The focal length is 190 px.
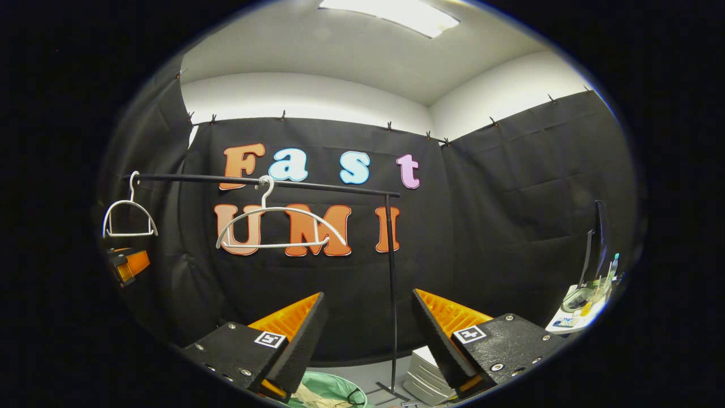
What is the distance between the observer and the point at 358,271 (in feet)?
3.39

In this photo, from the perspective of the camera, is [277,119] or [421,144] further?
[421,144]

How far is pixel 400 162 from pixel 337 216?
2.147ft

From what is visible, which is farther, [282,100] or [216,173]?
[282,100]

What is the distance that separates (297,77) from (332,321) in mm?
2749

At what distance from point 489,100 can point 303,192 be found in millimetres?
2313

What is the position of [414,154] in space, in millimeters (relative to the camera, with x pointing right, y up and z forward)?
(410, 493, 1373)

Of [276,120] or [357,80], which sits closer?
[276,120]

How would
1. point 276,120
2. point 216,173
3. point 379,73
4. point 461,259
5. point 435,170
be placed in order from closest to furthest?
point 216,173
point 276,120
point 461,259
point 435,170
point 379,73

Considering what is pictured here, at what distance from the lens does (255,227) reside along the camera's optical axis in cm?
88.7

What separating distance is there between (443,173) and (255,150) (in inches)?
57.97

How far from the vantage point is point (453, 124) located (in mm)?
1983

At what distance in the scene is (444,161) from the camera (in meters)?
1.51

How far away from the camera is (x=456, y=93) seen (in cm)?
184.1

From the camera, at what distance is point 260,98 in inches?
51.85

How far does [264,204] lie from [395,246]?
911 millimetres

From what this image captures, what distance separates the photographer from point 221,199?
32.97 inches

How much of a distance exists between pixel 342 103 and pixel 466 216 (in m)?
1.94

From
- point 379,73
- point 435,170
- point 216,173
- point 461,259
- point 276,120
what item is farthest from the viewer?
point 379,73

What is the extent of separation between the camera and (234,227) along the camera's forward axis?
852mm

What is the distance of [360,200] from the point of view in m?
1.14

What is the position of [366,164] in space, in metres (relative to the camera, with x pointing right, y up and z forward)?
(0.015, 0.339, 1.201)

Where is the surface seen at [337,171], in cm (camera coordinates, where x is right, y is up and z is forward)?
(-16.7, 26.5, 112.8)
